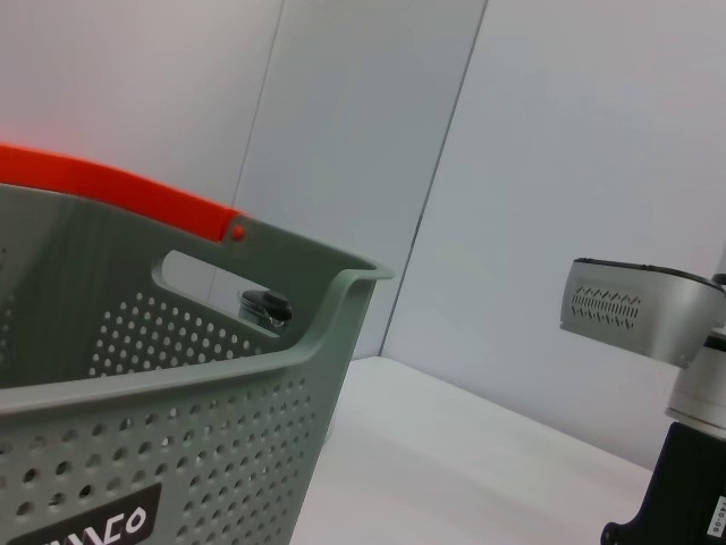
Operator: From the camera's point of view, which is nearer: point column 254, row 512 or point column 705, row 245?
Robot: point column 254, row 512
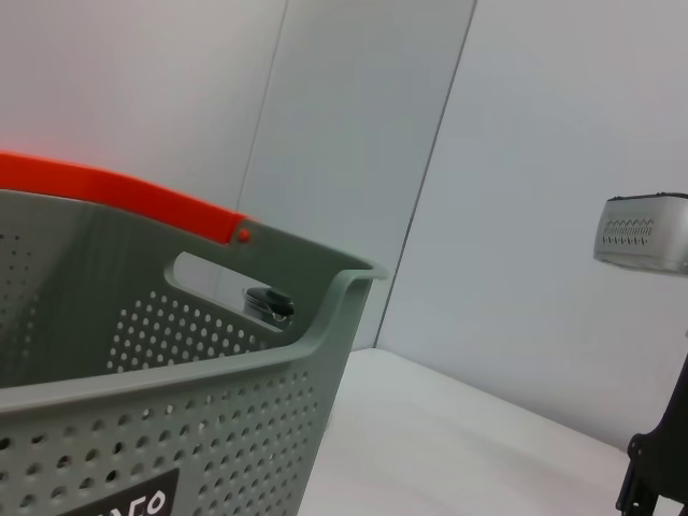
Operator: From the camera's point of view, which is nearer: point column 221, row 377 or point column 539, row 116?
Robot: point column 221, row 377
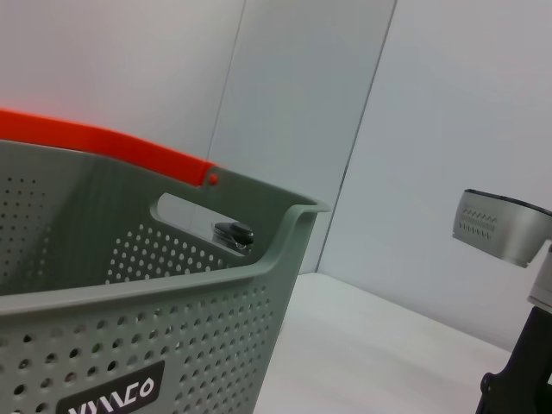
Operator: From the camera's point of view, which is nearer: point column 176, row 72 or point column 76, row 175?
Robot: point column 76, row 175
